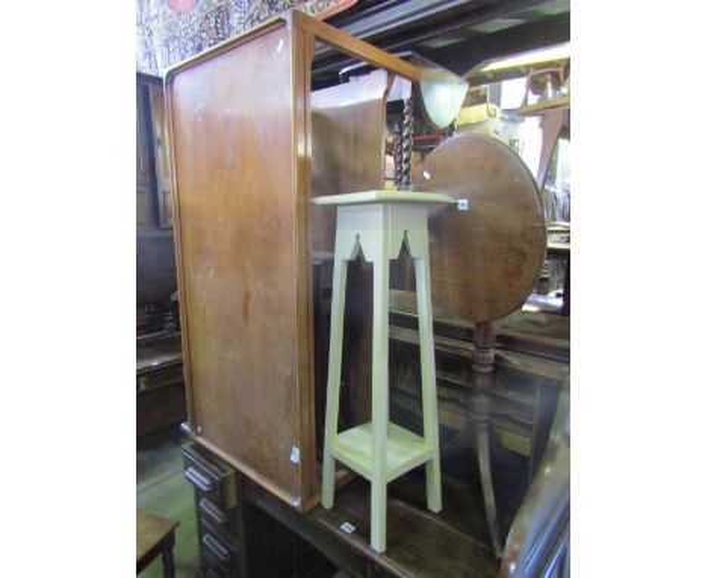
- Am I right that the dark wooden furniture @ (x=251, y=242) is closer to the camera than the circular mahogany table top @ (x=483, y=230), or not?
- no
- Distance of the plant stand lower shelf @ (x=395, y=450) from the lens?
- approx. 1.48 m
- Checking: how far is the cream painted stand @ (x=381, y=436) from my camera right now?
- approx. 1.36 m
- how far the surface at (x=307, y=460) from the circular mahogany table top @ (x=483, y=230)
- approx. 0.80 m
